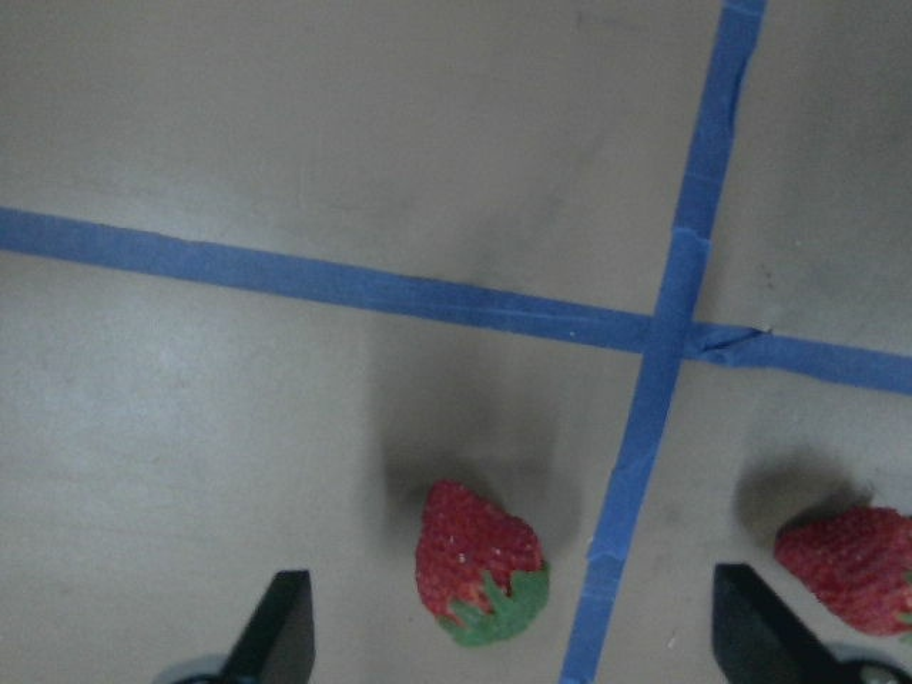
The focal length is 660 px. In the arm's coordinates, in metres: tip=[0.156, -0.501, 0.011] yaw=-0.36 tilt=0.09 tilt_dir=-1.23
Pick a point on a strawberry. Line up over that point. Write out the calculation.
Strawberry: at (479, 569)
Where the gripper would land: (507, 582)
Offset right in the picture ≈ -0.007 m
Offset up in the picture ≈ 0.009 m
Picture right, in the arm's axes = (cos(yaw), sin(yaw)) = (cos(-0.36), sin(-0.36)) = (0.936, -0.352)
Picture up, in the arm's axes = (-sin(yaw), cos(yaw)) = (0.352, 0.936)
Move = offset right × picture right + offset up × picture up = -0.007 × (0.936, -0.352) + 0.009 × (0.352, 0.936) = (-0.003, 0.011) m
Target = tip + move = (0.156, -0.501) + (-0.003, 0.011) = (0.153, -0.490) m
Distance to move = √((-0.003)² + 0.011²) = 0.011 m
Lined up before moving (within 0.02 m)? 0.011 < 0.02, so yes
